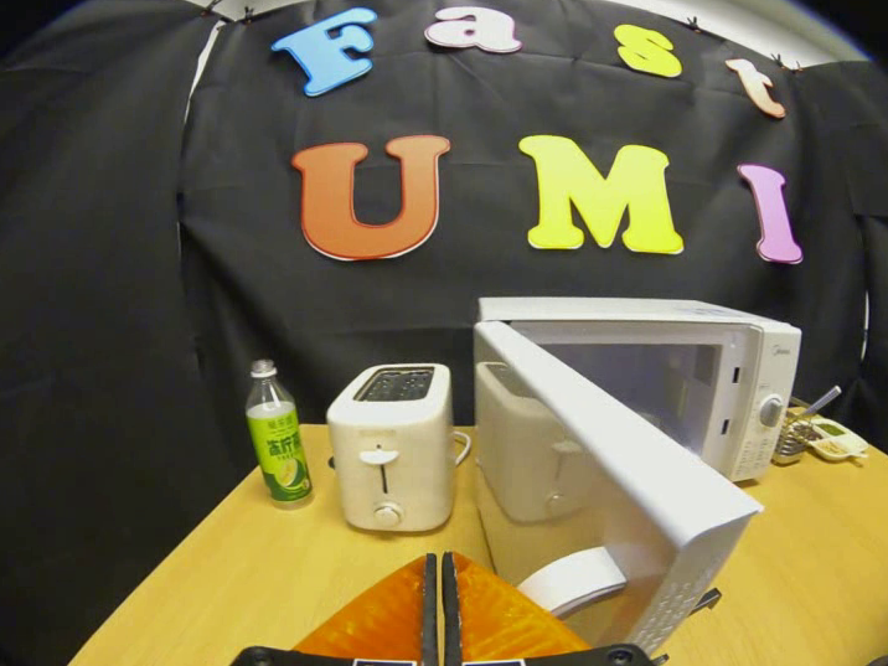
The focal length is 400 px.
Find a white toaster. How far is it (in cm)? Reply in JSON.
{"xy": [391, 447], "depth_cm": 36.4}
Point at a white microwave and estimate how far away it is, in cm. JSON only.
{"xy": [750, 366], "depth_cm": 36.0}
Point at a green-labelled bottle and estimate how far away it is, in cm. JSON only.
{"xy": [277, 434], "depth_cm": 41.6}
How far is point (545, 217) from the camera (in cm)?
68.1
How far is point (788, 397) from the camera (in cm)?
35.9
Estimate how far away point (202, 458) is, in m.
0.687
